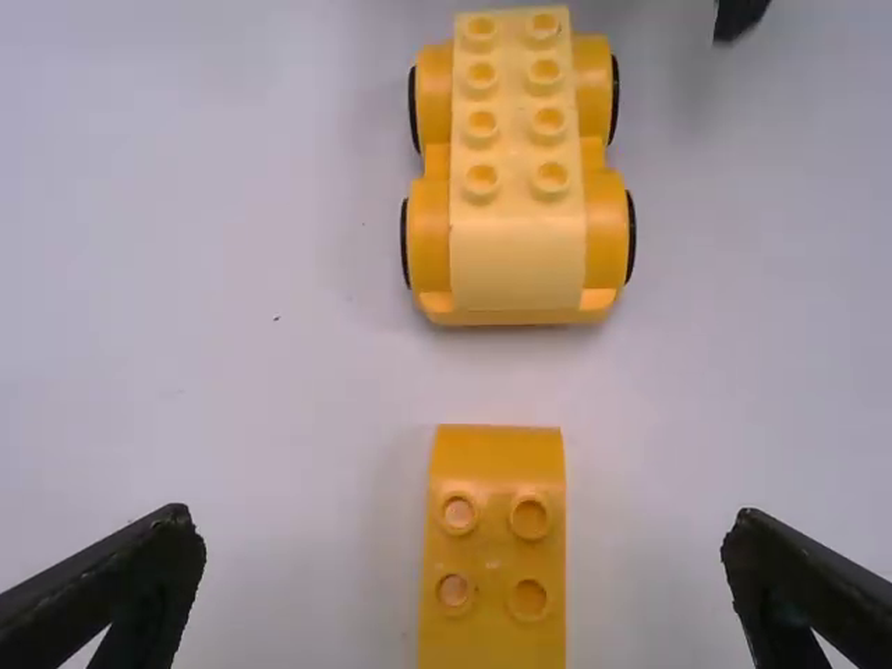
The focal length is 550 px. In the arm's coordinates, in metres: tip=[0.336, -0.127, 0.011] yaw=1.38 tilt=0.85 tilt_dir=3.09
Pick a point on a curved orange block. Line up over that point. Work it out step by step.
Curved orange block: at (495, 545)
Going straight down, the gripper lands at: (478, 541)
Error right in the image ≈ 0.004 m
Error up in the image ≈ 0.000 m
Image right, in the arm's axes = (cos(yaw), sin(yaw)) = (cos(1.38), sin(1.38)) = (0.190, 0.982)
Image up, in the arm's axes = (-sin(yaw), cos(yaw)) = (-0.982, 0.190)
Move = error right × image right + error up × image up = 0.004 × (0.190, 0.982) + 0.000 × (-0.982, 0.190) = (0.001, 0.004) m
Target = tip + move = (0.336, -0.127) + (0.001, 0.004) = (0.337, -0.123) m
Length of the move = √(0.001² + 0.004²) = 0.004 m
Lined up before moving (within 0.02 m)? 0.004 < 0.02, so yes
